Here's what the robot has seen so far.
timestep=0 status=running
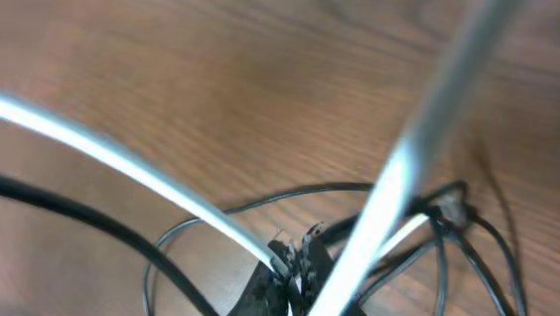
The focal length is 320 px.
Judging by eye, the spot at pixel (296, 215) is 277 mm from the camera.
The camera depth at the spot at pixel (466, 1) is 262 mm.
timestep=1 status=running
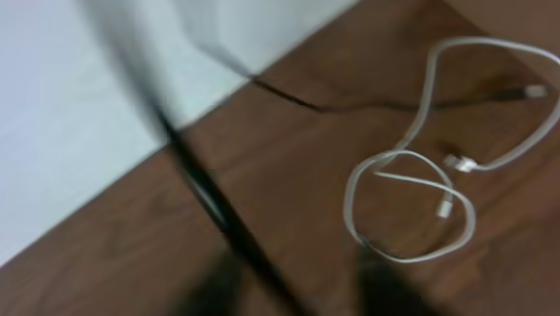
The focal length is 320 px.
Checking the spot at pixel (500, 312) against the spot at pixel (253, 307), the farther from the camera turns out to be the spot at pixel (253, 307).
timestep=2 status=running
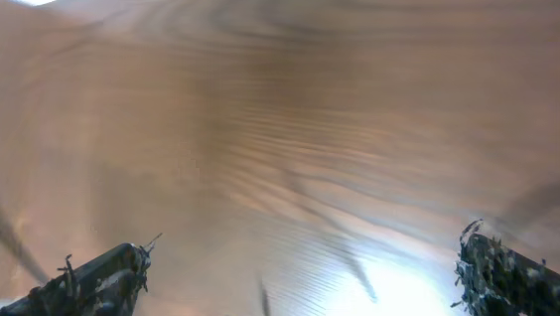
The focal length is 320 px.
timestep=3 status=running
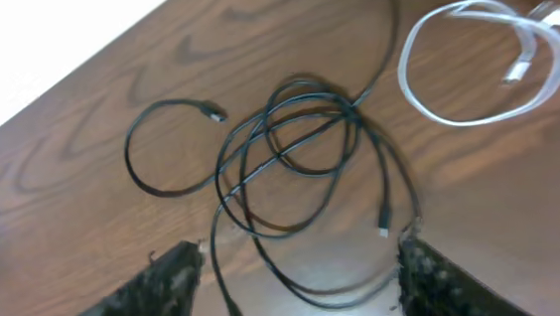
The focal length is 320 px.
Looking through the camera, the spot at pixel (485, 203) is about 284 mm away.
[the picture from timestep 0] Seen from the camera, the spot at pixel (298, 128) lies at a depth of 294 mm.
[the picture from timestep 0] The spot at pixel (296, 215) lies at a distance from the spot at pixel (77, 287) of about 258 mm.
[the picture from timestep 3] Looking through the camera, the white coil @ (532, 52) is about 276 mm away.
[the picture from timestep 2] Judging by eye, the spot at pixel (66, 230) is 737 mm from the camera.
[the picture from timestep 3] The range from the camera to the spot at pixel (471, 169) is 289 mm.
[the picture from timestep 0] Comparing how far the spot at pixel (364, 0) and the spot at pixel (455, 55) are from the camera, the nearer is the spot at pixel (455, 55).
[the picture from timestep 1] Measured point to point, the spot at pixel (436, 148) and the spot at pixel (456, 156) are 21 mm apart.
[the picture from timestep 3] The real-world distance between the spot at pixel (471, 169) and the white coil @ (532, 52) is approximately 116 mm.
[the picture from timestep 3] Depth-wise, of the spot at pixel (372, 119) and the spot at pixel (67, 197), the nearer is the spot at pixel (372, 119).
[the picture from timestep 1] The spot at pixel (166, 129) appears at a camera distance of 452 mm.
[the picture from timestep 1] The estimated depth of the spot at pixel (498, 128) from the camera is 331 mm.
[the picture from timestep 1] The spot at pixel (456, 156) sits 338 mm from the camera.
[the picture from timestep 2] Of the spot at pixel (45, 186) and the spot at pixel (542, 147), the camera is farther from the spot at pixel (45, 186).
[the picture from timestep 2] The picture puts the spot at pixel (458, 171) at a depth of 268 mm.
